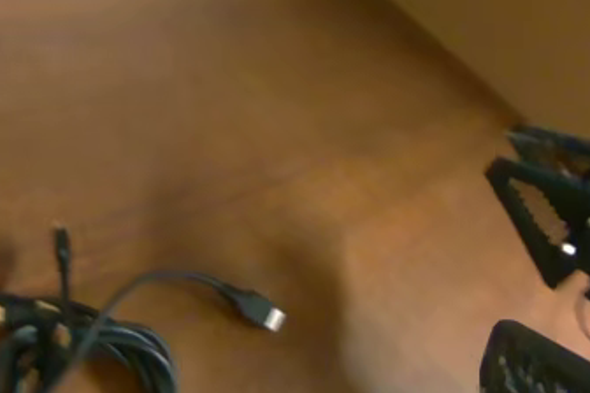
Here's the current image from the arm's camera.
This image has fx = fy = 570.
Is the coil at (88, 376) located on the left relative to the gripper in this image? (Y/N)
Y

how far do I still have to push forward to be even with the coil at (88, 376)
In meters, please.
0.174 m

